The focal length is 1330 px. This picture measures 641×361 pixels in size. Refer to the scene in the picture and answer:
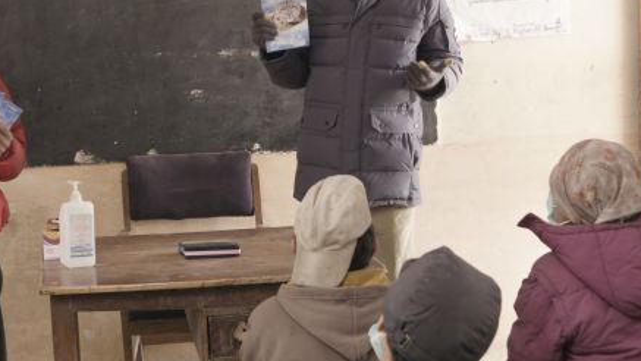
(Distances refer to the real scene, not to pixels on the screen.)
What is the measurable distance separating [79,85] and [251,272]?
174 cm

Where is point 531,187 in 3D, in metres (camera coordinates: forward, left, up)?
(5.55, -0.88, -0.03)

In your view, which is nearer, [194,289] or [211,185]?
[194,289]

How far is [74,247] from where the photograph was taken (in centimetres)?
399

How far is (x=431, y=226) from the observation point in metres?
5.50

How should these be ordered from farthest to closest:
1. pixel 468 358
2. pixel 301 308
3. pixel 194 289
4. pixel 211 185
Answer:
pixel 211 185 > pixel 194 289 > pixel 301 308 > pixel 468 358

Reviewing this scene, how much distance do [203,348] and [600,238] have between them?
141cm

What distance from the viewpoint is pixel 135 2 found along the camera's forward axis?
17.3ft

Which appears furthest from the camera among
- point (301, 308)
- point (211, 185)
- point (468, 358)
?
point (211, 185)

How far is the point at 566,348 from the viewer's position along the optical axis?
9.74ft

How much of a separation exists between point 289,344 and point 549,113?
299 centimetres

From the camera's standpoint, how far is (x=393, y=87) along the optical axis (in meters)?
4.38

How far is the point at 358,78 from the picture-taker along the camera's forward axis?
171 inches

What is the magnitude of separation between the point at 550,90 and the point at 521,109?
15 cm

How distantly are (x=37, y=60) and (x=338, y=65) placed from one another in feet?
4.79

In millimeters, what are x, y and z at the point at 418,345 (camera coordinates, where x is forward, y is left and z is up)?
(2057, -152, -255)

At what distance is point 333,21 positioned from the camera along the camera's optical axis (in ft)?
14.4

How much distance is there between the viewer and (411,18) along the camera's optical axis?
439 centimetres

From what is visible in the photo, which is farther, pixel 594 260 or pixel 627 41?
pixel 627 41

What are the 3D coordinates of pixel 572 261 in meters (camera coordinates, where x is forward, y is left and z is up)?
(2.96, -0.56, -0.18)

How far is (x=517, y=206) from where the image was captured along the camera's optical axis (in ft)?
18.2

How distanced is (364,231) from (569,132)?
9.24 ft
